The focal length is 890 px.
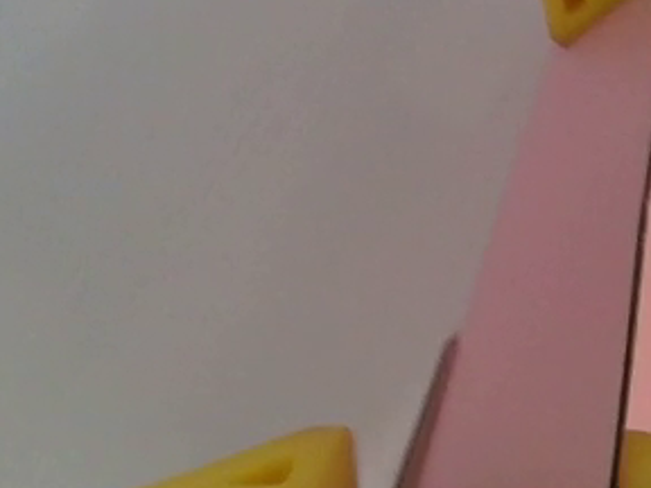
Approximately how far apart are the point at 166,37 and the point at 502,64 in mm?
125

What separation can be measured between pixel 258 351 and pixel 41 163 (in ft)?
0.315

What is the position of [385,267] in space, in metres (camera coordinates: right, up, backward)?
(0.021, -0.008, -0.306)

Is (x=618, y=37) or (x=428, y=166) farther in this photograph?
(x=428, y=166)

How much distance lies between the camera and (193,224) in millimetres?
307

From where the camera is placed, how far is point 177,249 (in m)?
0.305

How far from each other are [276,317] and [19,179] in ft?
0.315

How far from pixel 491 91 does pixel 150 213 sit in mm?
129

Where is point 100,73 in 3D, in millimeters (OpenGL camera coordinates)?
(-78, 60, -322)

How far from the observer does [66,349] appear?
29.5 centimetres

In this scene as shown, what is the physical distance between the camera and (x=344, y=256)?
1.004 feet

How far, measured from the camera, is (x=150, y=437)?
28.8 centimetres

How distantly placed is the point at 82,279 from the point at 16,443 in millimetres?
51

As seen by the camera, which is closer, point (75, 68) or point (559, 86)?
point (559, 86)

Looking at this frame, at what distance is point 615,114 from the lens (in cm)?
12.9

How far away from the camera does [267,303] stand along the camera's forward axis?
0.986ft

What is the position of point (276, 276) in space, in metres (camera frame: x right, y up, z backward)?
(-0.015, -0.010, -0.304)

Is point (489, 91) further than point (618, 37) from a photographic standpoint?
Yes

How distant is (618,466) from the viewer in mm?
81

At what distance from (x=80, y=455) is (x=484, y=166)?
0.160m

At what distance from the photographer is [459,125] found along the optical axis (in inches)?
12.67
